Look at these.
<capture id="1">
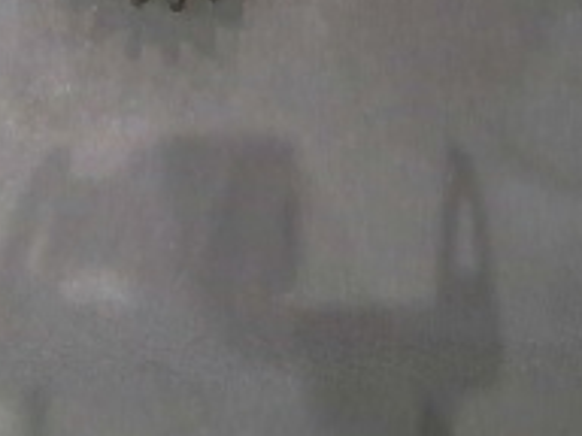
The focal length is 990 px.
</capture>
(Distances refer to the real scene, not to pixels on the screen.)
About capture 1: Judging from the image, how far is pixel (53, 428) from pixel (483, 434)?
0.111m.
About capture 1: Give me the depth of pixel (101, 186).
0.248m.
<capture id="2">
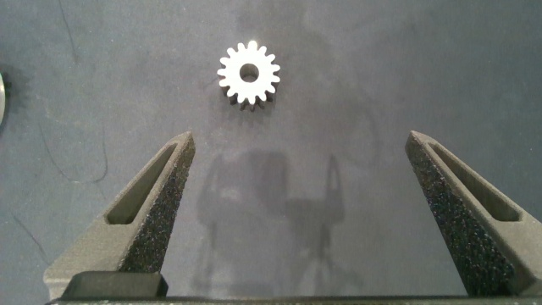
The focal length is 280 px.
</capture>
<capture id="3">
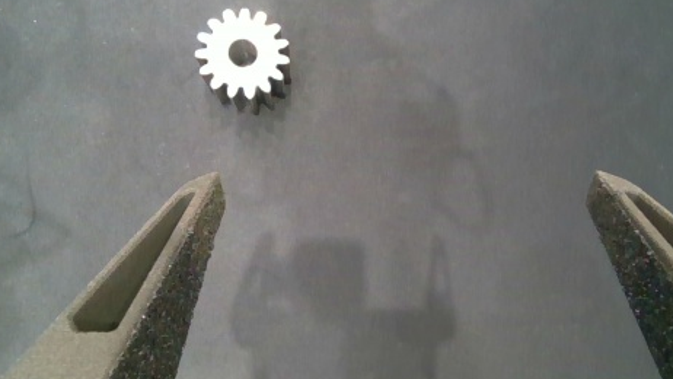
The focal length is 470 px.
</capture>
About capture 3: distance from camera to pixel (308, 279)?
0.281m.
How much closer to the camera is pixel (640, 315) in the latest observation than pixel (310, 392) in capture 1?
0.162m.
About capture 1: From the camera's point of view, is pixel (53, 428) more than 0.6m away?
No.
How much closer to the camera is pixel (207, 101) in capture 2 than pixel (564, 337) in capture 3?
0.043m.
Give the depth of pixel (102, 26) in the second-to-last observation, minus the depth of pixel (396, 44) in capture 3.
-0.063m.
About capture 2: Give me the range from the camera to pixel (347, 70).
0.258m.
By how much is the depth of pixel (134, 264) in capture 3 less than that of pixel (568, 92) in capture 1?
0.169m.
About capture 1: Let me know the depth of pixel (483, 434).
0.266m.
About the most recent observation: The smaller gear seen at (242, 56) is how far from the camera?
0.279m.
